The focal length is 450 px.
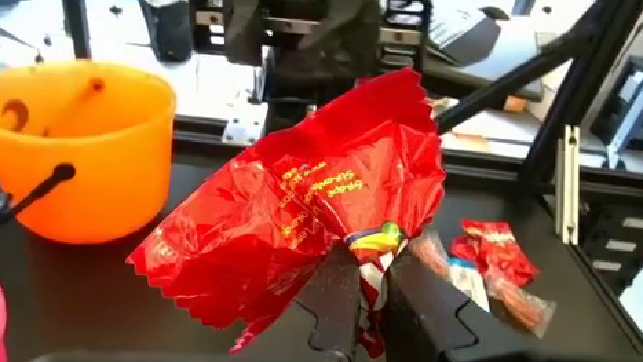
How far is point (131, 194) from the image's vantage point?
1.314 ft

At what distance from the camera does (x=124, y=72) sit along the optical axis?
1.558ft

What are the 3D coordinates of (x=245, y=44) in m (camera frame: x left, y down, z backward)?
(0.049, -0.087, -0.285)

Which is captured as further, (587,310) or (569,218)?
(569,218)

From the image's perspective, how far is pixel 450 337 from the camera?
62 mm

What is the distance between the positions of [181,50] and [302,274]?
316.4 cm

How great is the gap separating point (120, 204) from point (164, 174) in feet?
0.18

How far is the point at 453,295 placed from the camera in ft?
0.25

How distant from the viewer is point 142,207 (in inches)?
16.65

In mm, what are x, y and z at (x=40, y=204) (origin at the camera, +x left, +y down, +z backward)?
(241, 20, -370)

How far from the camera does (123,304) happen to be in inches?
14.86

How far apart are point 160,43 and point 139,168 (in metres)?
2.81

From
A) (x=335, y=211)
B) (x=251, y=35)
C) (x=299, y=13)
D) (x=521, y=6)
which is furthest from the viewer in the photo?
(x=521, y=6)

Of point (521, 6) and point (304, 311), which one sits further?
point (521, 6)

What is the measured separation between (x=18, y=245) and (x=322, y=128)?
427mm

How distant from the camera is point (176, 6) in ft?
9.24

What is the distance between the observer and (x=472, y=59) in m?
0.91

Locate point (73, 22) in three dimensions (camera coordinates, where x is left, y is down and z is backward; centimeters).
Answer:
(106.4, -67.8, -187.3)

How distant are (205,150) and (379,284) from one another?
0.54 m

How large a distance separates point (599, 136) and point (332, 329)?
340.2 cm

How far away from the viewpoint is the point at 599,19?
0.51m

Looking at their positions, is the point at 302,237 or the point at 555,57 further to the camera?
the point at 555,57

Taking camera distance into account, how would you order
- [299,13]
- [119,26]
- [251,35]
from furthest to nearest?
[119,26], [299,13], [251,35]
